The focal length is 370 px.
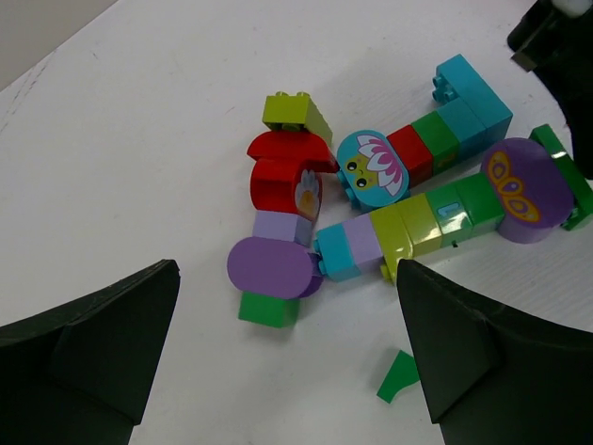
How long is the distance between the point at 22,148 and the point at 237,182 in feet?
0.997

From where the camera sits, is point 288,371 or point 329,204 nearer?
point 288,371

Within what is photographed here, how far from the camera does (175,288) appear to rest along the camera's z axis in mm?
149

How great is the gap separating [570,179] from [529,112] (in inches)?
3.08

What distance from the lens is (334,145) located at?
30.7 centimetres

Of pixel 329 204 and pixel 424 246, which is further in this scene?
pixel 329 204

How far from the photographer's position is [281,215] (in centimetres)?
25.1

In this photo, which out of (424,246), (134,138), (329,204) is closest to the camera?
(424,246)

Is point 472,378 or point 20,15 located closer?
point 472,378

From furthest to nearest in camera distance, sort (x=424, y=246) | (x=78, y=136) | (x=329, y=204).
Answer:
(x=78, y=136)
(x=329, y=204)
(x=424, y=246)

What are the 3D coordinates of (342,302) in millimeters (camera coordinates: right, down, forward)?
(33, 57, 263)

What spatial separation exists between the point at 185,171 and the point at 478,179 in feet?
0.816

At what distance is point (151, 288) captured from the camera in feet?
0.412

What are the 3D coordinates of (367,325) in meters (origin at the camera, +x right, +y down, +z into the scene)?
(0.049, 0.071, 0.252)

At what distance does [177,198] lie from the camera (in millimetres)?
340

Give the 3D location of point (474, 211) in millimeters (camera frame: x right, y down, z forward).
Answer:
(109, -7, 224)

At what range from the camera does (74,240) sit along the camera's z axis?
0.362 m

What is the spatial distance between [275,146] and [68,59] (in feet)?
1.257

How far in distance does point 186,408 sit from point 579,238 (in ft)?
0.967

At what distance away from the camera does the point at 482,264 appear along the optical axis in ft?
0.797

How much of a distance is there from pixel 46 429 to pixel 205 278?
22.9 centimetres

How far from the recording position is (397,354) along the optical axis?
232 millimetres

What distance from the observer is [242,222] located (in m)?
0.310
